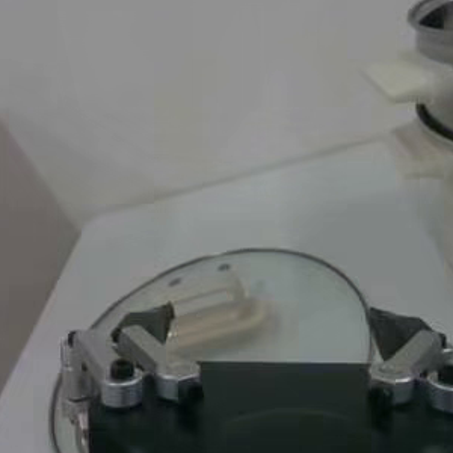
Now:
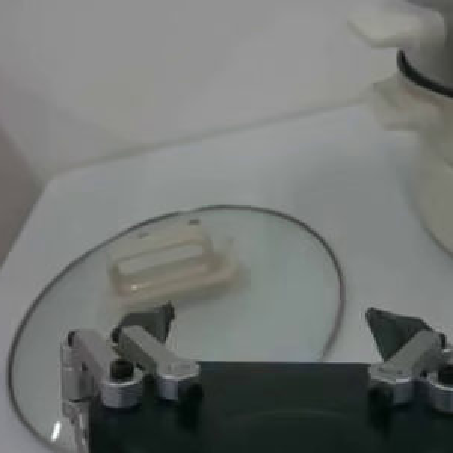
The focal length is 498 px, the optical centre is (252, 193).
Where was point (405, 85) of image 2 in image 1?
[424, 133]
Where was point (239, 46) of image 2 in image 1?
[263, 89]
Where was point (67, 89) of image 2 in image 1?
[100, 138]
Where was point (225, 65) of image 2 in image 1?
[250, 109]
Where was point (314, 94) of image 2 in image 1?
[339, 132]
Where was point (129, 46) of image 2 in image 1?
[157, 95]
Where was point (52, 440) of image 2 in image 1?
out of view
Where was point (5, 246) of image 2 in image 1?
[43, 289]
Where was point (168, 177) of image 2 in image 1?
[198, 220]
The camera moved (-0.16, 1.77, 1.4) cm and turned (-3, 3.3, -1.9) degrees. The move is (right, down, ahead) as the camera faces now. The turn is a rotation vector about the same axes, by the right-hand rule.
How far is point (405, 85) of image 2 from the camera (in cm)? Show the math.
In image 1: (424, 133)
Lens distortion: small
With the camera's turn undone = (424, 133) rotated by (3, -3.3, 1.9) degrees = (396, 113)
Shift in y = 113 - 85 = 28 px
Pixels from centre = 113 - 193 = -80 px
Depth = (focal length * move down - pixels from centre * move ahead) / shift = (498 * 1.77 - (-80) * 1.4) / 28 = (881.46 - (-112)) / 28 = 993.46 / 28 = 35.5 cm
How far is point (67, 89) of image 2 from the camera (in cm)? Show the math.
In image 1: (100, 138)
Lens distortion: small
With the camera's turn undone = (100, 138) rotated by (3, -3.3, 1.9) degrees = (69, 104)
Shift in y = 104 - 89 = 15 px
Pixels from centre = 104 - 193 = -89 px
Depth = (focal length * move down - pixels from centre * move ahead) / shift = (498 * 1.77 - (-89) * 1.4) / 15 = (881.46 - (-124.6)) / 15 = 1006.06 / 15 = 67.1 cm
